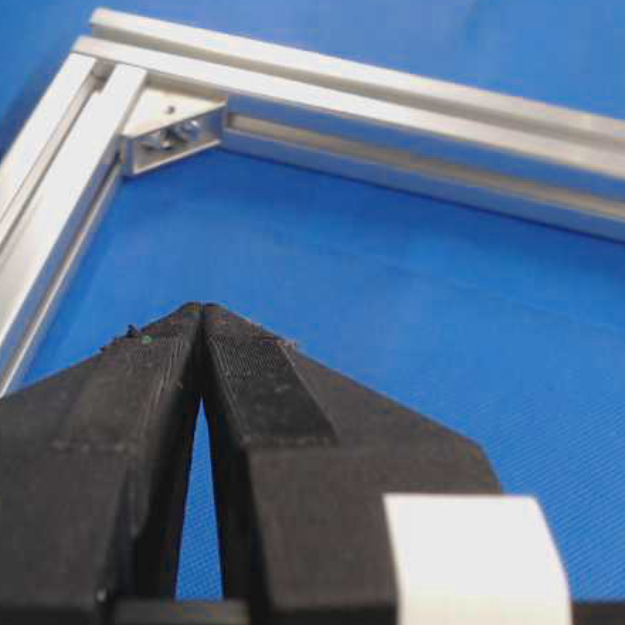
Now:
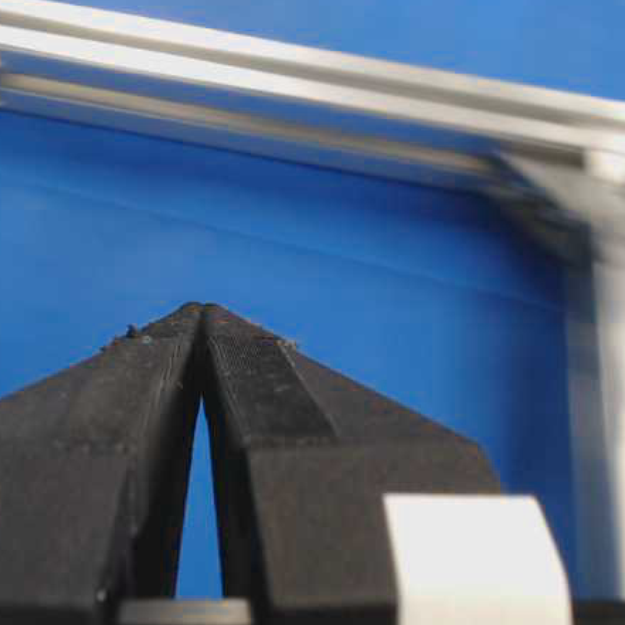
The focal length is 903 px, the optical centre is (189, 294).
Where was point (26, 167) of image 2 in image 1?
[254, 208]
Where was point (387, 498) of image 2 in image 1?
on the gripper
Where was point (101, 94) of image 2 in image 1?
[329, 136]
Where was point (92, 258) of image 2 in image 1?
[328, 303]
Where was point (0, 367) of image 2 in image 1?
hidden
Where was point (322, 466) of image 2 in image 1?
on the gripper
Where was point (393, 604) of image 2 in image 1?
on the gripper
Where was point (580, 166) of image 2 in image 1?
out of view
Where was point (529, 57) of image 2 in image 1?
out of view
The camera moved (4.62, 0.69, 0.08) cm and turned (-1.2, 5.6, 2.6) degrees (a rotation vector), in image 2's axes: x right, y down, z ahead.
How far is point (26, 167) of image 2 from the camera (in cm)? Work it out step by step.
Match in image 1: (254, 208)
Lens distortion: small
Corrected for the turn = (254, 208) rotated by (1.2, -5.6, -2.6) degrees = (161, 188)
Disparity in x = 161 - 26 = 135 px
Pixels from centre = 161 - 189 = -28 px
Depth = (focal length × move right - pixels from centre × move ahead) / disparity = (903 × 4.62 - (-28) × 0.08) / 135 = (4171.86 - (-2.24)) / 135 = 4174.1 / 135 = 30.9 cm
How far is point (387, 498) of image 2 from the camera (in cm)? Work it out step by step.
Match in image 1: it moves with the camera, so can't triangulate
Depth by eye ≈ 6.9 cm
